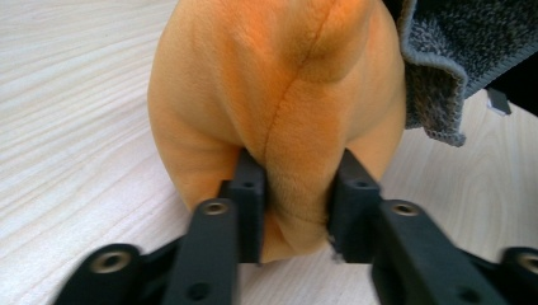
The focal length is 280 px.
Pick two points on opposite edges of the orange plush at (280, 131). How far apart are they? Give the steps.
Real span ~ 9.6 cm
Edge pixels: (152, 131), (402, 131)
Span in pixels = 402 - 152 = 250 px
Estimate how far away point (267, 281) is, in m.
0.14
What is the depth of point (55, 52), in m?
0.21
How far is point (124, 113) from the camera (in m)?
0.18
